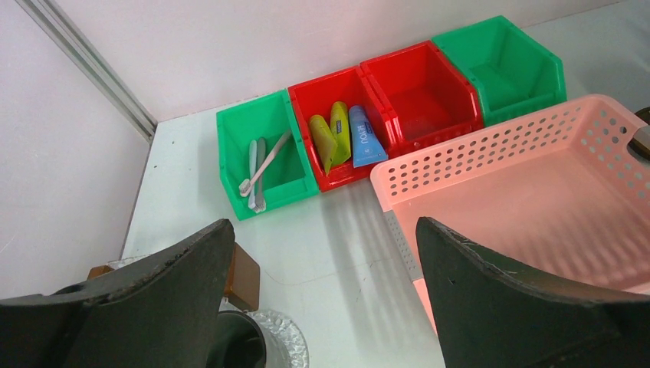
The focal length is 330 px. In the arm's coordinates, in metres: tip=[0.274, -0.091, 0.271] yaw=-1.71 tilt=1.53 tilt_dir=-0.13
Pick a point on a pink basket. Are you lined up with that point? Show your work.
Pink basket: at (533, 184)
Spot straight below the gripper: (378, 349)
Error right in the picture ≈ 0.219 m
Error up in the picture ≈ 0.186 m
Picture right, in the arm's axes = (cos(yaw), sin(yaw)) = (cos(-1.71), sin(-1.71)) = (-0.139, -0.990)
Picture up, in the arm's axes = (-sin(yaw), cos(yaw)) = (0.990, -0.139)
Move = error right × picture right + error up × picture up = 0.219 × (-0.139, -0.990) + 0.186 × (0.990, -0.139) = (0.154, -0.243) m
Goal = tip + move = (0.274, -0.091) + (0.154, -0.243) = (0.428, -0.334) m
Length of the move = √(0.154² + (-0.243)²) = 0.288 m
Lined up (within 0.02 m)? 0.288 ≥ 0.02, so no
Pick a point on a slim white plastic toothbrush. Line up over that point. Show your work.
Slim white plastic toothbrush: at (247, 184)
Spot straight below the gripper: (378, 349)
Error right in the picture ≈ -0.154 m
Error up in the picture ≈ 0.199 m
Picture right, in the arm's axes = (cos(yaw), sin(yaw)) = (cos(-1.71), sin(-1.71)) = (-0.139, -0.990)
Picture up, in the arm's axes = (-sin(yaw), cos(yaw)) = (0.990, -0.139)
Move = error right × picture right + error up × picture up = -0.154 × (-0.139, -0.990) + 0.199 × (0.990, -0.139) = (0.218, 0.125) m
Goal = tip + move = (0.274, -0.091) + (0.218, 0.125) = (0.492, 0.034) m
Length of the move = √(0.218² + 0.125²) = 0.251 m
Lined up already (within 0.02 m)? 0.251 ≥ 0.02, so no
